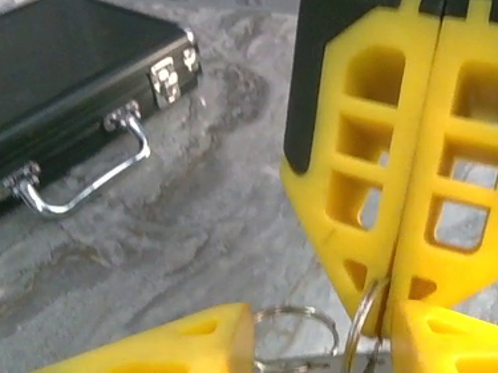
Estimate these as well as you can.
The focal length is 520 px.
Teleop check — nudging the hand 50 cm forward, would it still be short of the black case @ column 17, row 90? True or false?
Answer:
False.
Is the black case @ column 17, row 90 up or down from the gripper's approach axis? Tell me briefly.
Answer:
Move the gripper down.
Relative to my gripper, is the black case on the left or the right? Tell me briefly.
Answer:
Left.
